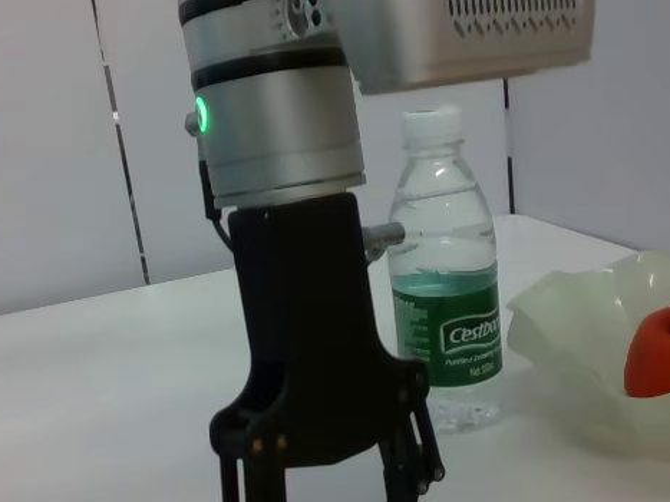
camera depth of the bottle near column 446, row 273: 18.7 in
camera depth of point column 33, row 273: 34.1 in
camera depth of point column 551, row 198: 35.9 in
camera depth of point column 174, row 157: 34.8 in
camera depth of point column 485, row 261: 18.9 in
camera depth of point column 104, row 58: 33.2 in
